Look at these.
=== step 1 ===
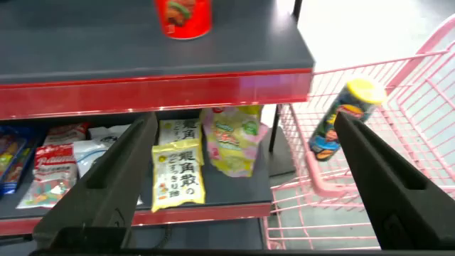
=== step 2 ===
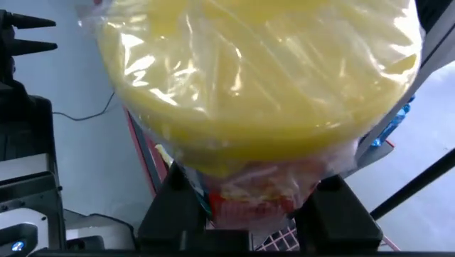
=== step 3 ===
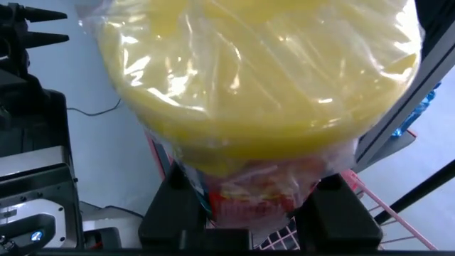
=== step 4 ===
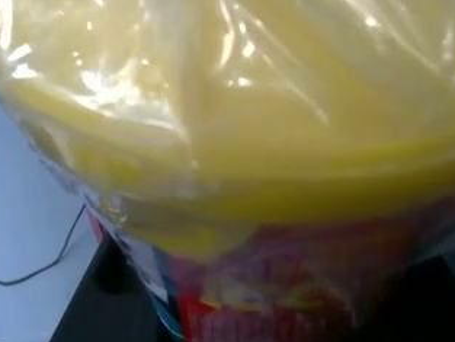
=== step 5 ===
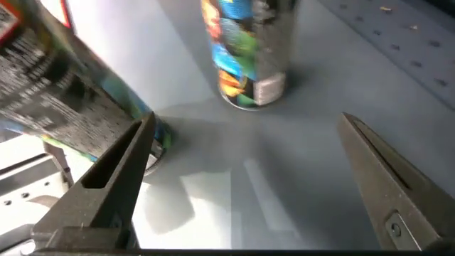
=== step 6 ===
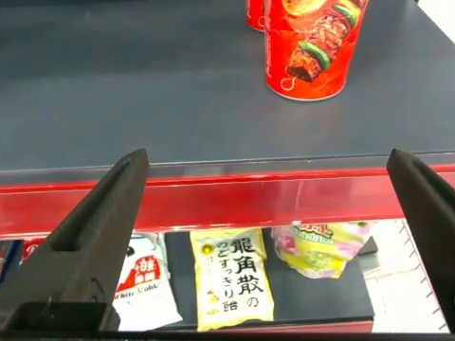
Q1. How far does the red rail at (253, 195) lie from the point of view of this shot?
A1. 17.3 cm

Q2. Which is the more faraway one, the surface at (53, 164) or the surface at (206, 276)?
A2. the surface at (206, 276)

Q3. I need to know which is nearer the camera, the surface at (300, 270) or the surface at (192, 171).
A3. the surface at (192, 171)

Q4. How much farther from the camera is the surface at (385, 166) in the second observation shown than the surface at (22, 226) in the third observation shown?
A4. 85.6 cm

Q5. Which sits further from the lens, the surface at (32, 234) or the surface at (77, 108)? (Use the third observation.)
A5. the surface at (77, 108)

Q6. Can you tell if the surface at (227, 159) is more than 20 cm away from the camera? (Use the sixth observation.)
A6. no

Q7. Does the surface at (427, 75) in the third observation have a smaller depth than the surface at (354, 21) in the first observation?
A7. yes

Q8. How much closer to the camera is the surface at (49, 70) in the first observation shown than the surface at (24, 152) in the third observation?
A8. 26.9 cm

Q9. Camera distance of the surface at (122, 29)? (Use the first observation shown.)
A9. 27.3 cm

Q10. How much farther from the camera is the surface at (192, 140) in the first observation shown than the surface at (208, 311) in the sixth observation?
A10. 15.9 cm

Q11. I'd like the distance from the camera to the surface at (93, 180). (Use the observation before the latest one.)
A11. 8.6 cm

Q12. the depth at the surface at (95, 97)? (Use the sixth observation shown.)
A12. 20.6 cm

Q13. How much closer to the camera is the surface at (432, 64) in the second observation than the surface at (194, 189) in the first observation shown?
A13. 17.8 cm

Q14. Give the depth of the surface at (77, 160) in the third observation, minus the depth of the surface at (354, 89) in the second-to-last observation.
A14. 87.1 cm

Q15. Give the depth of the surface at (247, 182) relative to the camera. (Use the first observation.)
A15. 55.5 cm

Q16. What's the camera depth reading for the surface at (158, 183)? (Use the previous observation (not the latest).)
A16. 22.8 cm

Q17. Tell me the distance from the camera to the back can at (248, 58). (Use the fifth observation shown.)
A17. 17.2 cm

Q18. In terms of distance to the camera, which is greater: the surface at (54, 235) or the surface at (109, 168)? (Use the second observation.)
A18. the surface at (109, 168)

